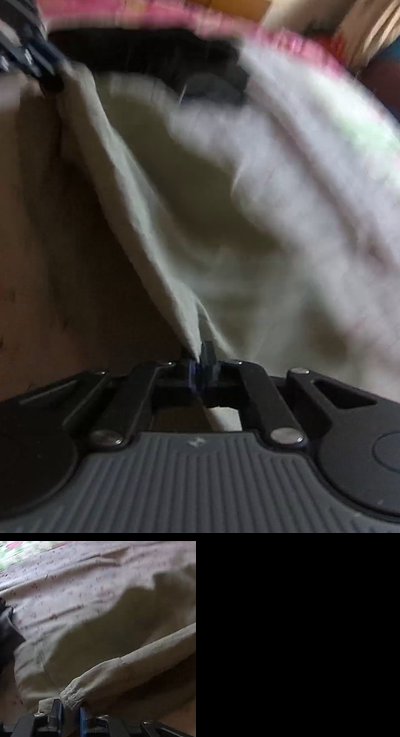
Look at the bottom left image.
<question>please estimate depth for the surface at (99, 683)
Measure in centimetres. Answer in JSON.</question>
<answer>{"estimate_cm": 15.3}</answer>
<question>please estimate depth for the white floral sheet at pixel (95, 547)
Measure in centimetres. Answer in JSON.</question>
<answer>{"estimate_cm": 54.7}</answer>
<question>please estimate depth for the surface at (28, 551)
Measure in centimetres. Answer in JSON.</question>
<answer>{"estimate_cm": 65.7}</answer>
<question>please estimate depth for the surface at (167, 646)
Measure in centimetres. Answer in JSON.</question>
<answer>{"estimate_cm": 17.0}</answer>
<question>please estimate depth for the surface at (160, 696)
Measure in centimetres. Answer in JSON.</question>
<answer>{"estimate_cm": 18.2}</answer>
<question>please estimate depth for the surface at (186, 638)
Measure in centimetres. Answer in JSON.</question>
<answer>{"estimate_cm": 17.1}</answer>
